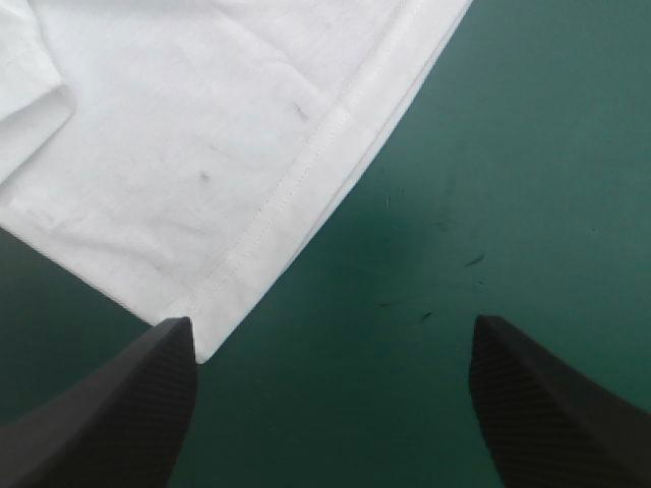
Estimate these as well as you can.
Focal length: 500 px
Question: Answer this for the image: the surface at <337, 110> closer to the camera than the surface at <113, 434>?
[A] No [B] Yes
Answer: A

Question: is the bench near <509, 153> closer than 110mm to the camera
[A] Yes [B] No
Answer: B

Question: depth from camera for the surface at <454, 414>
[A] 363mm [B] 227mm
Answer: B

